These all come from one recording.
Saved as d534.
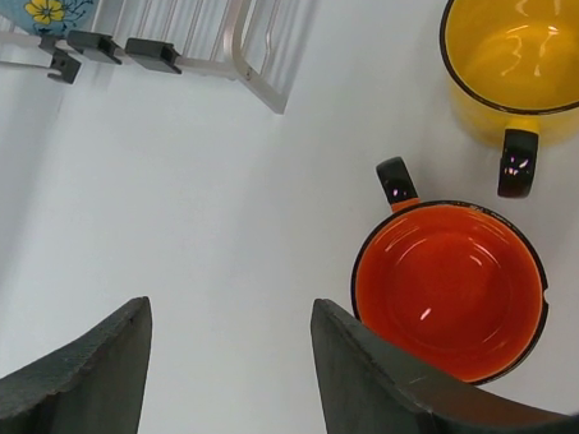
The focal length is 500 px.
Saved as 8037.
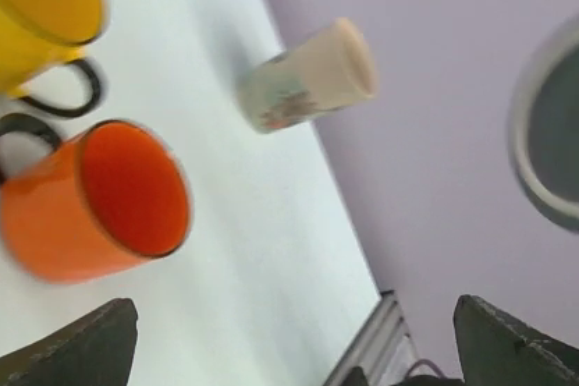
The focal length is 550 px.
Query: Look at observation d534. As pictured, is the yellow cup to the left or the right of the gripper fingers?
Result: right
